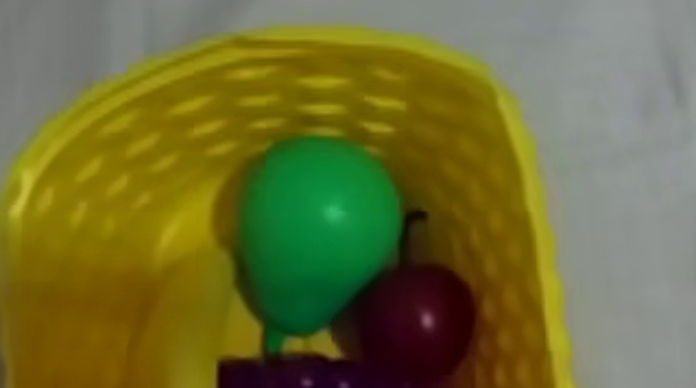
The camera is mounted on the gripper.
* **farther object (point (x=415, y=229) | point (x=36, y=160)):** Point (x=415, y=229)
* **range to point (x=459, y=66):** 29 centimetres
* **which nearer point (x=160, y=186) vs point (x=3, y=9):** Point (x=160, y=186)
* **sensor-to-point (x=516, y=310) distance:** 30 centimetres
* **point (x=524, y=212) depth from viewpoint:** 28 centimetres
